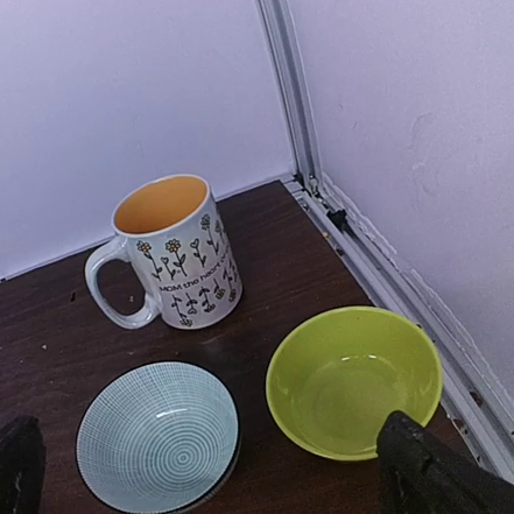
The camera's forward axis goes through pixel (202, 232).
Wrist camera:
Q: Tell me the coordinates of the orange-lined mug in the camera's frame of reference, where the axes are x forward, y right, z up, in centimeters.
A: (29.5, -2.3, -0.6)
